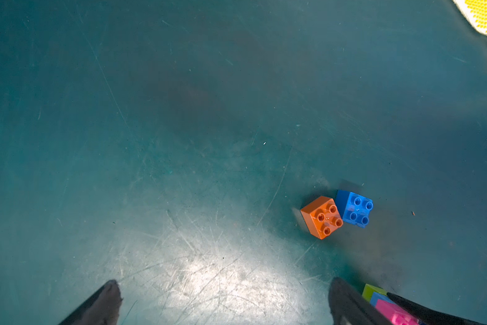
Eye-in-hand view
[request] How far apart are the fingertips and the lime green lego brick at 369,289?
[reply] 0.249 m in a straight line.
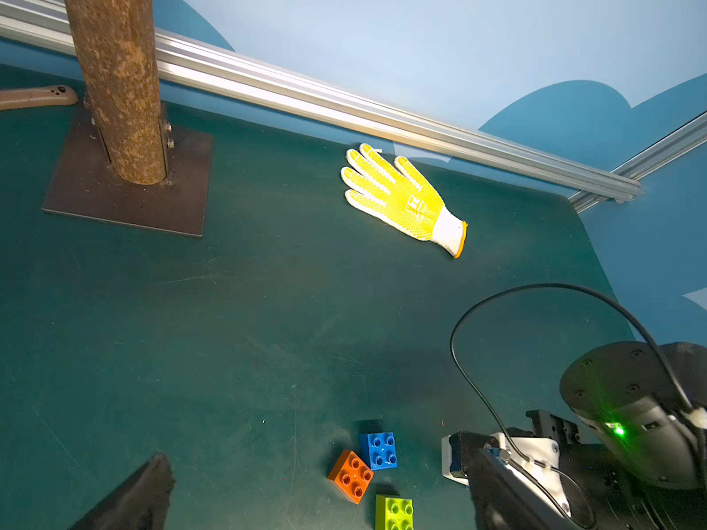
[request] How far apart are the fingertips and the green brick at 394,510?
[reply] 0.260 m in a straight line.
